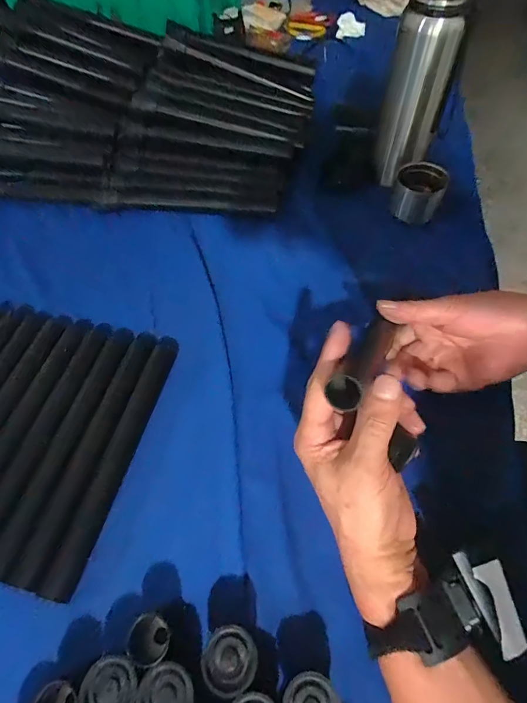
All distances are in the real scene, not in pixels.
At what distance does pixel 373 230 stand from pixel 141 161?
1.142 ft

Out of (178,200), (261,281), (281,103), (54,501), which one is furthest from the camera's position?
(281,103)

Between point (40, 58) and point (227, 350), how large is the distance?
1.944 feet

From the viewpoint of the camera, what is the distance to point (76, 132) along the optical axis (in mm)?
574

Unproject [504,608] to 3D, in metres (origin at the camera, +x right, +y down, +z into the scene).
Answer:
(0.154, 0.164, 0.248)

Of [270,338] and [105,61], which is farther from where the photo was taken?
[105,61]

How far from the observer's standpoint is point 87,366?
0.417 m

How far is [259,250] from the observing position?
48.6 cm

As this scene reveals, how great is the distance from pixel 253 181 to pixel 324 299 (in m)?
0.223

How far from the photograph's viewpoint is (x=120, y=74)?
60.2 cm

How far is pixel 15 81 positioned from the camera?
1.971 feet

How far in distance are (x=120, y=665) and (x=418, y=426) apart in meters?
0.249

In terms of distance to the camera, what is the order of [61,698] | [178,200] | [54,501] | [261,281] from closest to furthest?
[61,698] < [54,501] < [261,281] < [178,200]

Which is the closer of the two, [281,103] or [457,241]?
[457,241]

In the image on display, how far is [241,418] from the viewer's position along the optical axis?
0.371m

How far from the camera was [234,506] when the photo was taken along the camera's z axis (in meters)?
0.331

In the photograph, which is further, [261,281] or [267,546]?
[261,281]

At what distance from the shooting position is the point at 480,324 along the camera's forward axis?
314 mm

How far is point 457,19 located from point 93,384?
1.734 ft

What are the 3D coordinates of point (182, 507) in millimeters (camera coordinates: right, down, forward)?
(-70, 135, 336)

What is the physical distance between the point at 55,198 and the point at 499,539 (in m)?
0.671

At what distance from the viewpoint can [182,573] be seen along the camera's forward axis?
299 mm

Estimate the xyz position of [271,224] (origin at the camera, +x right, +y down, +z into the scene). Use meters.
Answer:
(0.010, -0.165, 0.506)
